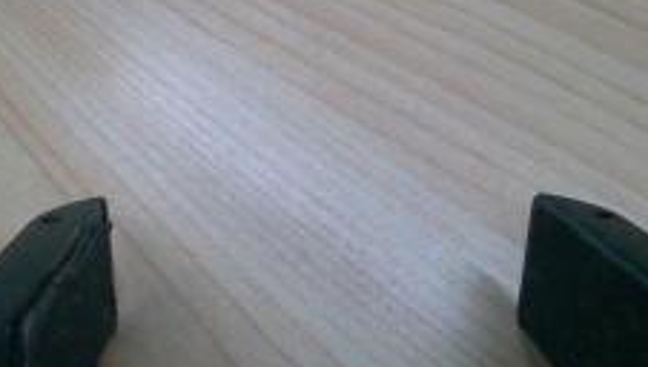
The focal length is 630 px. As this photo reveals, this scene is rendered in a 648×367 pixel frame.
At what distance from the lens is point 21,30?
0.132 m

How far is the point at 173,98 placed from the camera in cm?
12.6

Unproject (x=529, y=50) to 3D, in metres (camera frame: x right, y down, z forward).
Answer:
(0.044, -0.029, 0.140)

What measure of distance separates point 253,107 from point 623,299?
3.04 inches

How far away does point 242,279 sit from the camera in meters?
0.107

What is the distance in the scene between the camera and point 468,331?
10.6 cm

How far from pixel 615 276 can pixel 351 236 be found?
1.92 inches

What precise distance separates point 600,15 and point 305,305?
3.81 inches

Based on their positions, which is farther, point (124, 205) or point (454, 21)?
point (454, 21)

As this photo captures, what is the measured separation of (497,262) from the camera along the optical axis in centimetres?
11.3

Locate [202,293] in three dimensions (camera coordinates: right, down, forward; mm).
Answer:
(-21, 19, 105)

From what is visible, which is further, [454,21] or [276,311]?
[454,21]

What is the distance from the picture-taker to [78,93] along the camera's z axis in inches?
4.91

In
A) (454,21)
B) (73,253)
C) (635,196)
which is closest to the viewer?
(73,253)

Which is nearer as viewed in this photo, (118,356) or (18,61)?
(118,356)

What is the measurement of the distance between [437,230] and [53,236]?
0.221ft

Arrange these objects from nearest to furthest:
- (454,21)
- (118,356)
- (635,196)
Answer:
(118,356), (635,196), (454,21)

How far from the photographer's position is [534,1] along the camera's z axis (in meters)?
0.147

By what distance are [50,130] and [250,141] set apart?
0.040 m

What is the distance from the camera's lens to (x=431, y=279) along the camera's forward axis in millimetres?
110

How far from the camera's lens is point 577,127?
13.0cm

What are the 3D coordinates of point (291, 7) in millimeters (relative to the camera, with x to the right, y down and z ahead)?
(-8, -40, 141)

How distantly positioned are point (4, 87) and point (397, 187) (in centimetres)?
8.3
